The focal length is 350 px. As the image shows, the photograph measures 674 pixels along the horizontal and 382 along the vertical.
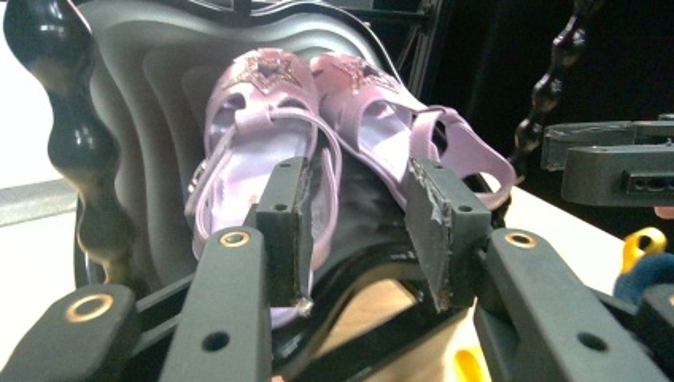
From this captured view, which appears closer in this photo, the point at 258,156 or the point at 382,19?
the point at 258,156

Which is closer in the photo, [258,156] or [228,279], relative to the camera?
[228,279]

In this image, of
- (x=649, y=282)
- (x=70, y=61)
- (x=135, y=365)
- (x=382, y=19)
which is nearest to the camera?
(x=135, y=365)

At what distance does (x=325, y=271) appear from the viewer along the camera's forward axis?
7.60 inches

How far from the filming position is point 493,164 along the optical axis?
23.0 centimetres

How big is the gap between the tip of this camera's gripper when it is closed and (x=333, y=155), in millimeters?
57

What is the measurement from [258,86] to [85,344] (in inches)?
6.45

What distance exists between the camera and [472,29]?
1331mm

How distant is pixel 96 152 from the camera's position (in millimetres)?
91

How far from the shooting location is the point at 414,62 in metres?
1.456

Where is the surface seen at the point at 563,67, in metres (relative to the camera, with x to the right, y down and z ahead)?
(0.137, -0.074, 0.206)

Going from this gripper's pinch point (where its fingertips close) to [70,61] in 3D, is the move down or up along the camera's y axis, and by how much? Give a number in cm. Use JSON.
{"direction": "up", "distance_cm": 2.5}

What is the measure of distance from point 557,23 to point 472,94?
1.227 feet

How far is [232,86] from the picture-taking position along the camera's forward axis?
0.194 metres

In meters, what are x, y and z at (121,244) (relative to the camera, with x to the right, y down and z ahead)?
(-0.067, 0.017, 0.107)

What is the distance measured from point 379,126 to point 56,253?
32.5 centimetres

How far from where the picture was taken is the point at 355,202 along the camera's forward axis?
23.6 cm

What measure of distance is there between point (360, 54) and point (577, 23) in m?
0.190

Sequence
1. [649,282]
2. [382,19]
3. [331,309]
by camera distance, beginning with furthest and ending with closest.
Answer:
[382,19], [649,282], [331,309]

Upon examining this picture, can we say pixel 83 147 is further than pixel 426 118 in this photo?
No

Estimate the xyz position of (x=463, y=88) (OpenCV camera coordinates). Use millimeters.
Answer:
(527, -428, 1431)

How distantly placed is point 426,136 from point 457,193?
12.2cm

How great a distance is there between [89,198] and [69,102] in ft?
0.090

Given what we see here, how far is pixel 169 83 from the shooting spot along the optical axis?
0.771ft

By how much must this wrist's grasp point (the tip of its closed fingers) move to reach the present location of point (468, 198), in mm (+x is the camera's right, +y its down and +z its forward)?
(29, 6, -20)

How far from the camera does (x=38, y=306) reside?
10.95 inches

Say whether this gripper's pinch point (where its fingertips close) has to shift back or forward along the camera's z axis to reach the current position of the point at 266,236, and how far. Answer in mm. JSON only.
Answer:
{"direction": "back", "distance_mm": 26}
